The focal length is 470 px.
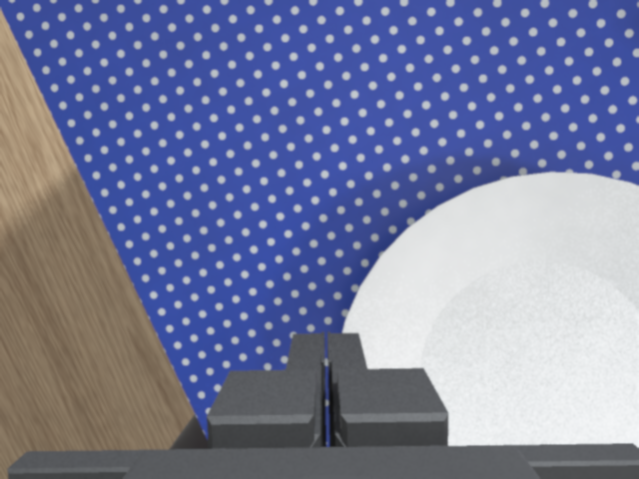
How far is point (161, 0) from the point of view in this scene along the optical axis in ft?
0.95

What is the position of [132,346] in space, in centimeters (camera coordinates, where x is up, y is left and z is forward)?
(-28.2, 49.1, 124.2)

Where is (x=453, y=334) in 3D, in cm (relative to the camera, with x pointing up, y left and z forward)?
(-5.9, -8.2, 29.1)

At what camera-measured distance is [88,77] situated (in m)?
0.30

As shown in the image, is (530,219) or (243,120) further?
(243,120)

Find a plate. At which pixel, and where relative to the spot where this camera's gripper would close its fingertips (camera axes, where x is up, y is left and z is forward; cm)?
(517, 309), offset (-0.3, -11.8, 14.5)

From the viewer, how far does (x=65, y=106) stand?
29.9cm

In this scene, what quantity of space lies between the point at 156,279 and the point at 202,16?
166 mm

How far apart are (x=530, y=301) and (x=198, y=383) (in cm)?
21.6

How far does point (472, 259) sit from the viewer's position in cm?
28.2

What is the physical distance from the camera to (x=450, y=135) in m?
0.28

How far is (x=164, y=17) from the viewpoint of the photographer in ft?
0.95

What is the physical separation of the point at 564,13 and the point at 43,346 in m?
1.38

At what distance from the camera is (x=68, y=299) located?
124.3cm

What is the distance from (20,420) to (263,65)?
1395mm

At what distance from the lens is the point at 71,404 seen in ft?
4.16
